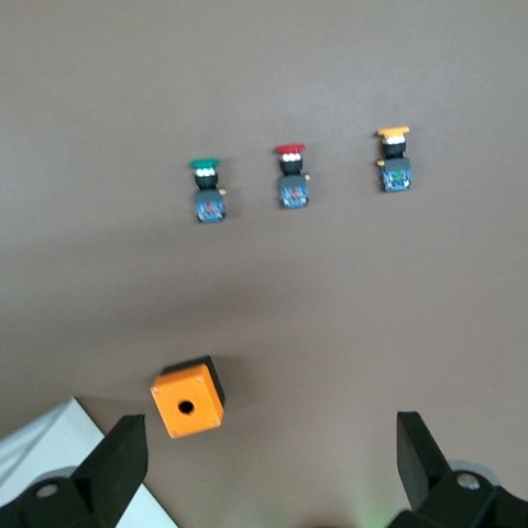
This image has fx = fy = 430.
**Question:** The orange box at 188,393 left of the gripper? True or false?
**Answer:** true

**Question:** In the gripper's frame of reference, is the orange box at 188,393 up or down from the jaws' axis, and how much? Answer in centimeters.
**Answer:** down by 15.1 cm

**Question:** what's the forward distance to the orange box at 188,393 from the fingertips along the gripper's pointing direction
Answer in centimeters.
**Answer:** 37.7 cm

